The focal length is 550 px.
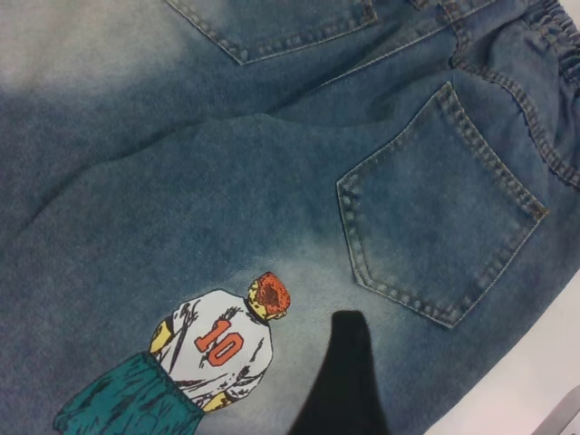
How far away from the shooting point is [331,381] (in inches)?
3.81

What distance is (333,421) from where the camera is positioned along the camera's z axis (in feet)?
0.28

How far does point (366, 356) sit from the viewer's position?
0.10 metres

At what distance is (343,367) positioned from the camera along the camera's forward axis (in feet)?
0.33

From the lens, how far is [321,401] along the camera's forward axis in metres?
0.09

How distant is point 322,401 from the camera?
9.1 cm
